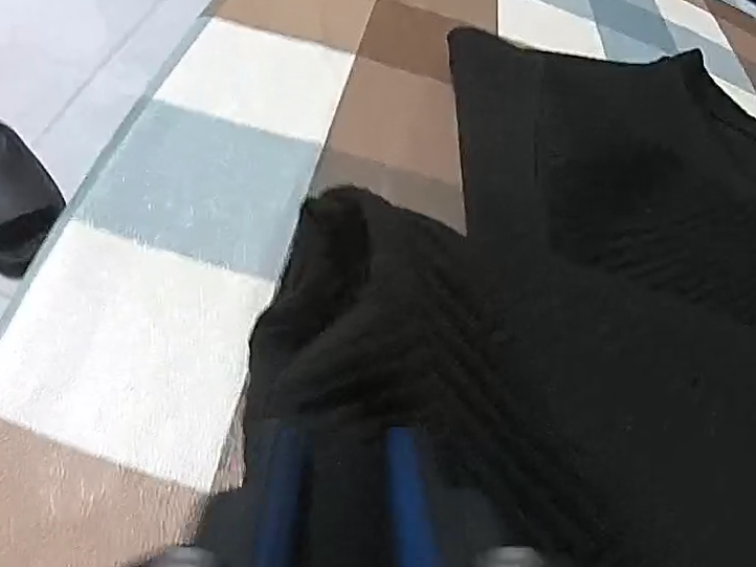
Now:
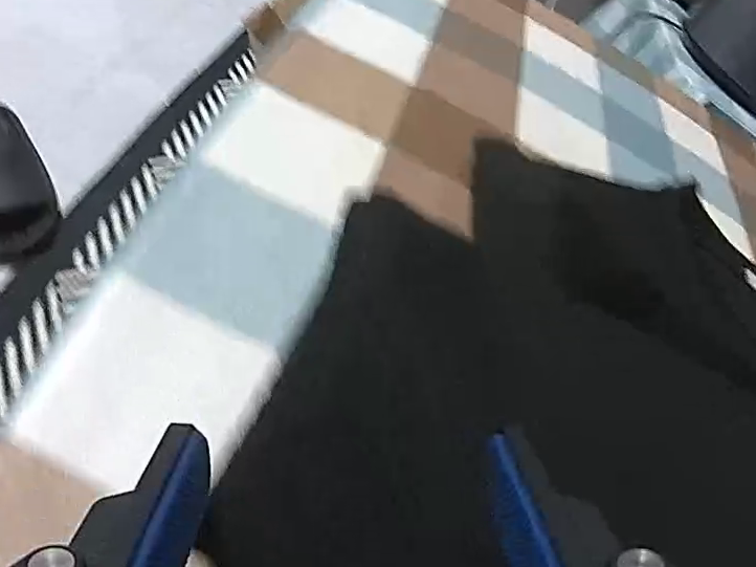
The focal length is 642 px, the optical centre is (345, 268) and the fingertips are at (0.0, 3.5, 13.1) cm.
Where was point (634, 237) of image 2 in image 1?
[639, 113]
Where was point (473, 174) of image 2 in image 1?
[452, 69]
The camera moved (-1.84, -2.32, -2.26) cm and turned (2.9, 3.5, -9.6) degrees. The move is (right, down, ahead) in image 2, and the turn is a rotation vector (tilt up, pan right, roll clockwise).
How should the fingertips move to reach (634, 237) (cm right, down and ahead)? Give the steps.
Match in image 1: (639, 113)
Lens distortion: too large to triangulate
Depth by eye ≈ 32.1 cm
Right of the camera ≈ 15.5 cm
Down from the camera ≈ -1.7 cm
Offset = (right, down, depth) − fingertips = (15.5, -1.7, 32.1) − (0.0, 3.5, 13.1) = (15.5, -5.2, 19.0) cm
If I closed now, would that point be between the fingertips? no
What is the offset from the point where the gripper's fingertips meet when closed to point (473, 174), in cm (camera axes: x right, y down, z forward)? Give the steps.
Match in image 1: (452, 69)
Lens distortion: too large to triangulate
Depth by eye ≈ 31.8 cm
Right of the camera ≈ 6.5 cm
Down from the camera ≈ -4.7 cm
Offset = (right, down, depth) − fingertips = (6.5, -4.7, 31.8) − (0.0, 3.5, 13.1) = (6.5, -8.2, 18.7) cm
If I closed now, would that point be between the fingertips? no
